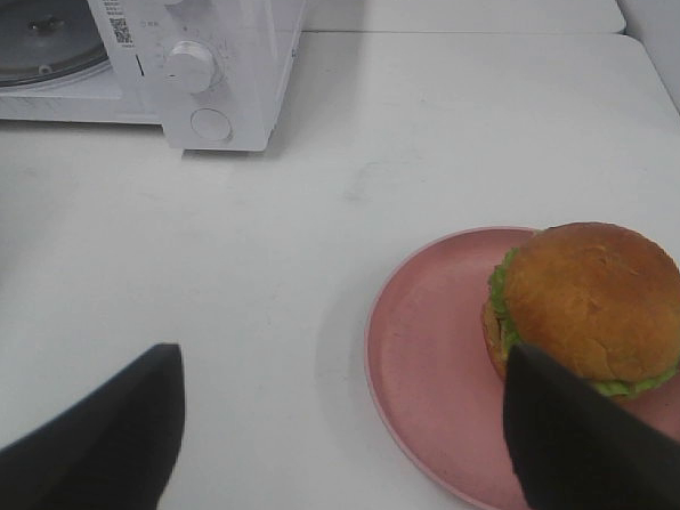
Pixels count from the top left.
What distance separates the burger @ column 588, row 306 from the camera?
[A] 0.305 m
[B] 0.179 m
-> A
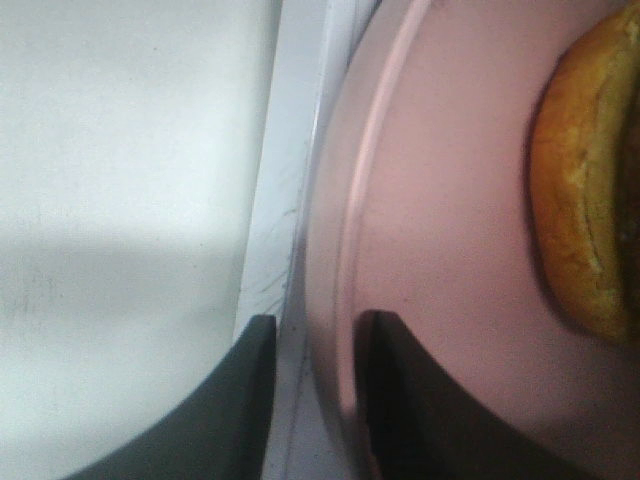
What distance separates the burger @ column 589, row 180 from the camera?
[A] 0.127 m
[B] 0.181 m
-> A
